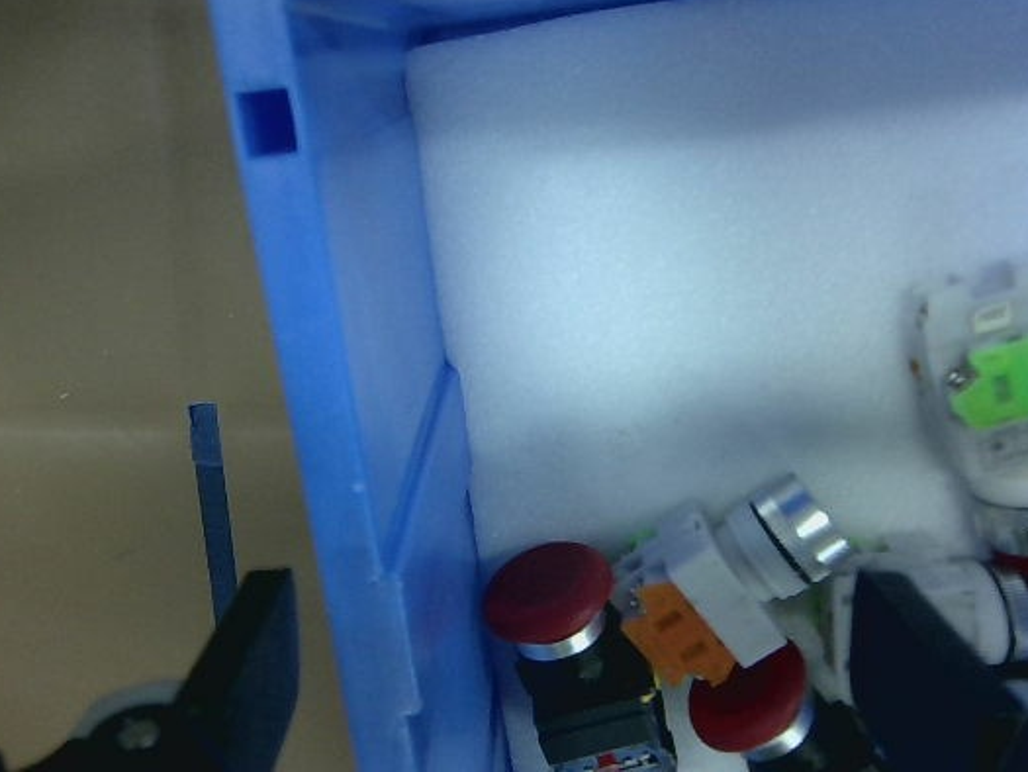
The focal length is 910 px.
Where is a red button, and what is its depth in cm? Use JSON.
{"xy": [555, 586], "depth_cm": 25.6}
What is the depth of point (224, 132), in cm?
28.4
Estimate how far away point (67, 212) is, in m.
0.295
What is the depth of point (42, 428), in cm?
31.5
